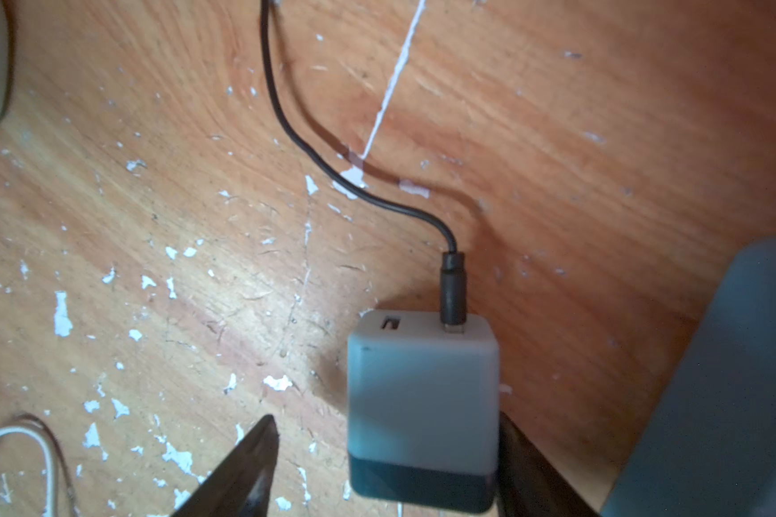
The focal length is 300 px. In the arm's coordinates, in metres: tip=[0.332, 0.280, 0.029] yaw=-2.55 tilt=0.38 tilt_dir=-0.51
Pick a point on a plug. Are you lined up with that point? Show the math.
Plug: at (424, 374)
Spot straight below the gripper: (386, 430)
Offset right in the picture: about 0.013 m
Offset up in the picture: about 0.024 m
Picture right, in the arm's axes = (cos(yaw), sin(yaw)) = (cos(-2.55), sin(-2.55)) = (-0.830, -0.558)
Picture up, in the arm's axes = (-sin(yaw), cos(yaw)) = (0.558, -0.830)
Move = offset right * picture right + offset up * picture up = 0.013 * (-0.830, -0.558) + 0.024 * (0.558, -0.830) = (0.003, -0.027) m
Target = tip + move = (0.332, 0.280) + (0.003, -0.027) = (0.335, 0.253) m
Length of the move = sqrt(0.003^2 + (-0.027)^2) = 0.027 m
Lined up (within 0.02 m)? 0.027 >= 0.02, so no
